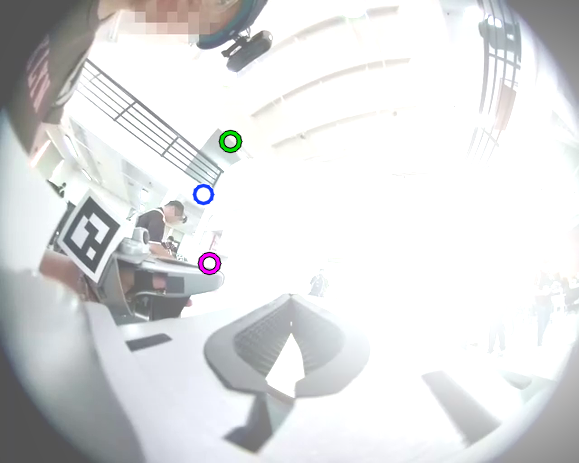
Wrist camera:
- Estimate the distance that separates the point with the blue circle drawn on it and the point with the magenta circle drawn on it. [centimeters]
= 216
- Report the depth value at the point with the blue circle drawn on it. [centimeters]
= 307
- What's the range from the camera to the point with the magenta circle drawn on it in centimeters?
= 175
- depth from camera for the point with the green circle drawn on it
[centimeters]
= 422
